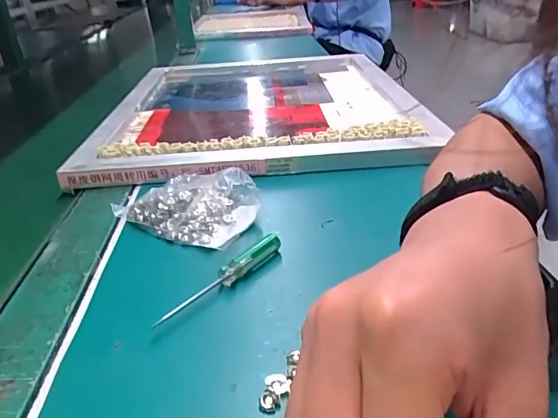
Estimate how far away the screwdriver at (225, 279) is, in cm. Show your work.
Edge pixels: (153, 327), (278, 237)
Physical size parallel to the image plane: about 10.6 cm
Size in pixels = sqrt((278 - 153)^2 + (327 - 237)^2) = 154 px
Focal length: about 470 px
Depth = focal length * physical size / size in pixels = 470 * 10.6 / 154 = 32.4 cm
